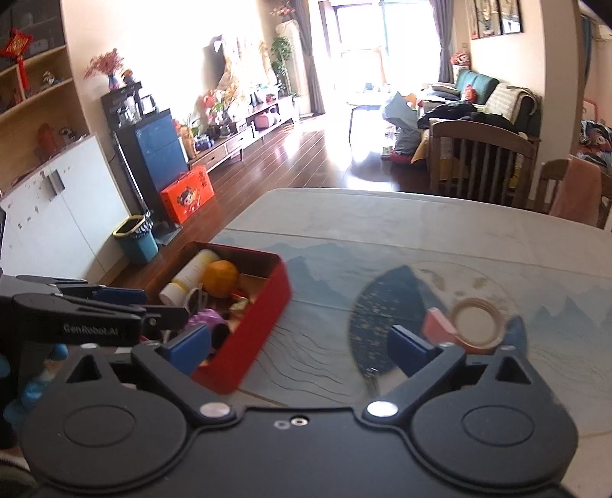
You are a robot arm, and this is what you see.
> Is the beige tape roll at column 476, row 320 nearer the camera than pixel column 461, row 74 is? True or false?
true
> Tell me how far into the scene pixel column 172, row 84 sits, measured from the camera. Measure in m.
roughly 2.216 m
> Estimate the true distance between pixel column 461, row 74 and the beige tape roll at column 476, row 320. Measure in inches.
roughly 170.8 in
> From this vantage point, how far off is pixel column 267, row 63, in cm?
roughly 340.5 cm
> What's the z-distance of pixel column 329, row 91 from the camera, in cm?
roughly 430.1 cm
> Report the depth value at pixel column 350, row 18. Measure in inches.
roughly 132.8 in
